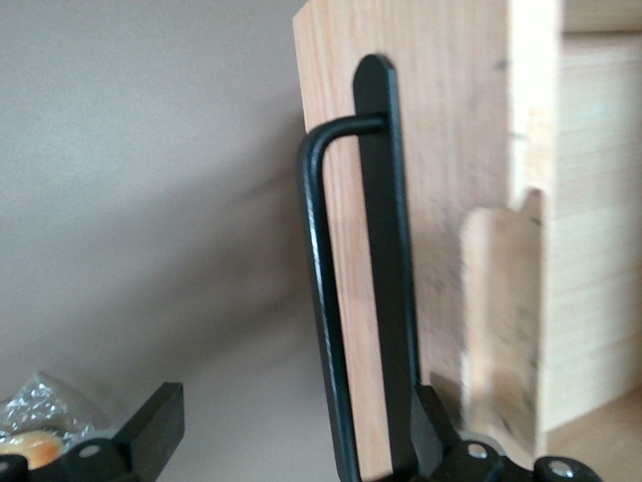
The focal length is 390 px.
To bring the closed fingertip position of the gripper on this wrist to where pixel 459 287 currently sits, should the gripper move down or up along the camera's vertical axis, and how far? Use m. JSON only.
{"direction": "up", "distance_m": 0.039}

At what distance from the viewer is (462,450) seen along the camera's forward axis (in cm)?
10.1

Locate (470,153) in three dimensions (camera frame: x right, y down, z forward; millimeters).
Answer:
(45, -28, 118)

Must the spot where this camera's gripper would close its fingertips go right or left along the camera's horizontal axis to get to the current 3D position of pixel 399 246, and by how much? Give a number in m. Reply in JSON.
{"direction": "right", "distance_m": 0.042}

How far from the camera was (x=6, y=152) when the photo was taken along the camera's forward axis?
29.7 centimetres

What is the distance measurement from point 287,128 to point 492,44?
0.29 m

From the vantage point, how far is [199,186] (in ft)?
1.17

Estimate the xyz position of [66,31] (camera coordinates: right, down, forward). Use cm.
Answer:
(-19.7, -16.4, 29.7)

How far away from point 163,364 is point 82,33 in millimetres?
290

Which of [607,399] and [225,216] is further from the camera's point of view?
[225,216]

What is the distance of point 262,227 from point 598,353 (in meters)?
0.30

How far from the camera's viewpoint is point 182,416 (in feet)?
0.49

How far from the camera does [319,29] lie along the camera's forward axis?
0.18 meters

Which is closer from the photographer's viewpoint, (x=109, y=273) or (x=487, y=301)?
(x=487, y=301)

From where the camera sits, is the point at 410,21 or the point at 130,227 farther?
the point at 130,227

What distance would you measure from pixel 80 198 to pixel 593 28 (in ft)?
1.21

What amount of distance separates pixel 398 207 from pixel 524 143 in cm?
5.2

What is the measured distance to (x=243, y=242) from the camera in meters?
0.38

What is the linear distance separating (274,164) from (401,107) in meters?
0.25

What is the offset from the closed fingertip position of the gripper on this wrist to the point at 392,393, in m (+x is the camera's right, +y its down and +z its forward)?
(0.043, 0.014, 0.012)

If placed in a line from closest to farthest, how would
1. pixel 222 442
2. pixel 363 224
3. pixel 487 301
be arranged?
1. pixel 487 301
2. pixel 363 224
3. pixel 222 442

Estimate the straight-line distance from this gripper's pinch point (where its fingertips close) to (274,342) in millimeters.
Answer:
260

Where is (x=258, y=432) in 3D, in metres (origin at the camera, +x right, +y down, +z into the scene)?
(-0.072, 0.205, 0.428)

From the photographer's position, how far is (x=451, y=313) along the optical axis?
0.446 feet

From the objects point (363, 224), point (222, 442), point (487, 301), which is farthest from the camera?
point (222, 442)

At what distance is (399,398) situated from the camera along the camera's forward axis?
171 mm

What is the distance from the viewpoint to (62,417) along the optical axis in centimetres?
34.7
